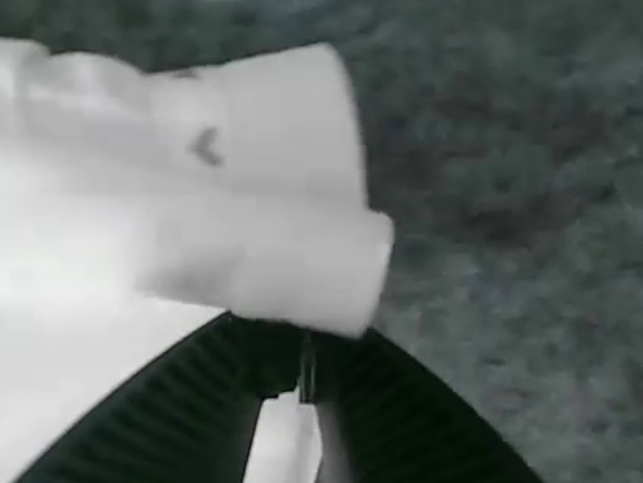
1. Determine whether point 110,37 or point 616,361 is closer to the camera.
point 110,37
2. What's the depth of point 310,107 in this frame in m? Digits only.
0.107
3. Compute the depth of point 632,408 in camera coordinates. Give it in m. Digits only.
0.135
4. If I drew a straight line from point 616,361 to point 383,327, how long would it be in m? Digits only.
0.044
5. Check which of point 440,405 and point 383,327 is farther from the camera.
point 383,327
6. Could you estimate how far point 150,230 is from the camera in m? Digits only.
0.114
